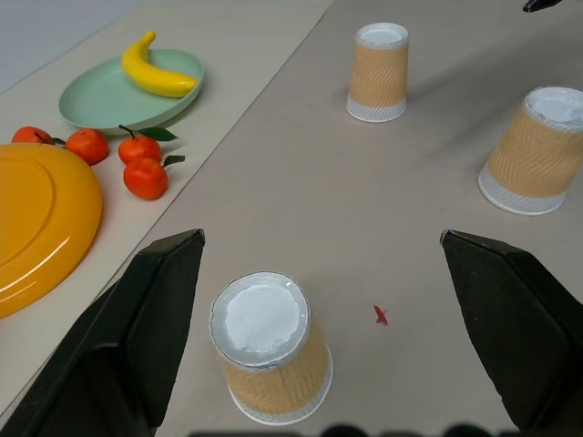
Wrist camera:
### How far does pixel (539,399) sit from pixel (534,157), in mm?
It's about 262 mm.

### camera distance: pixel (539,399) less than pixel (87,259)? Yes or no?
yes

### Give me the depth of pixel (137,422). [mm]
I'd estimate 65 mm.

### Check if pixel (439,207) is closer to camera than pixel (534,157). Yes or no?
no

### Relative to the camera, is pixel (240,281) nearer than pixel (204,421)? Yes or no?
yes

